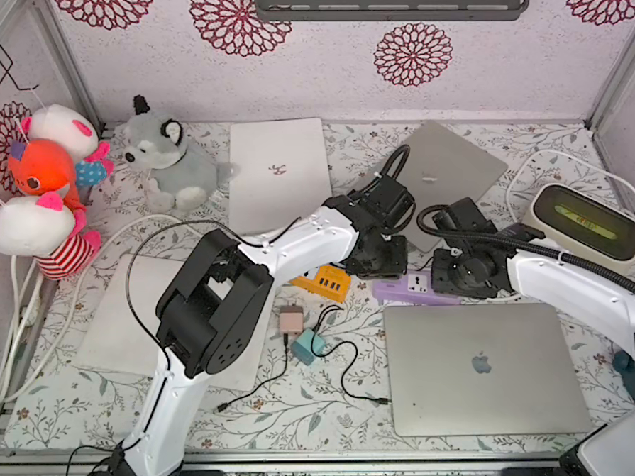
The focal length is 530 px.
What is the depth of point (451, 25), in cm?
109.5
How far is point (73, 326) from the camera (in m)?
0.925
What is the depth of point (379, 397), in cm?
84.8
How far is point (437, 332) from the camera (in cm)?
91.5
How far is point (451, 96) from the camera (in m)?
1.230
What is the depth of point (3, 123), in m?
0.930
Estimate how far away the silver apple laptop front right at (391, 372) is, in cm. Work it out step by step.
Endpoints: (383, 306), (399, 438)
Real size ≈ 21.6 cm
Size in pixels = sqrt((399 - 383)^2 + (438 - 306)^2) = 133 px
Distance = focal length * real size / size in pixels = 530 * 21.6 / 133 = 86.1 cm
